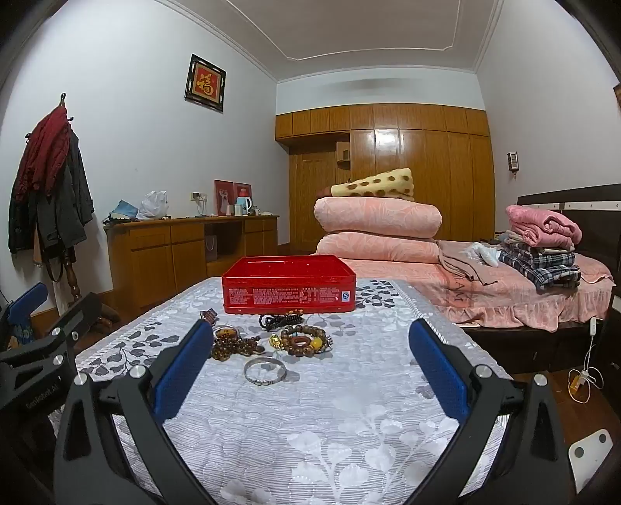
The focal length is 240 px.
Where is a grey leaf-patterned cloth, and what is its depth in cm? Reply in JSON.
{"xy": [354, 427], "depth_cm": 16.2}
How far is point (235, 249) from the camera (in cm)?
253.7
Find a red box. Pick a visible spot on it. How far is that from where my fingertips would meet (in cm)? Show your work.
Where the fingertips would meet: pixel (313, 320), depth ≈ 12.9 cm
Red box: pixel (259, 284), depth ≈ 40.5 cm
Forward = object depth - fingertip depth = 40.5 - 12.9 = 27.6 cm
Right of the fingertips ≈ -9.0 cm
Down from the fingertips ≈ 1.5 cm
Total distance = sqrt(forward^2 + right^2 + down^2) = sqrt(27.6^2 + (-9.0)^2 + 1.5^2) = 29.1 cm
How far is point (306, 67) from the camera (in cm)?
318.3
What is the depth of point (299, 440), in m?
0.149
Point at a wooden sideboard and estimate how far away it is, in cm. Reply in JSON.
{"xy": [158, 258], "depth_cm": 150.9}
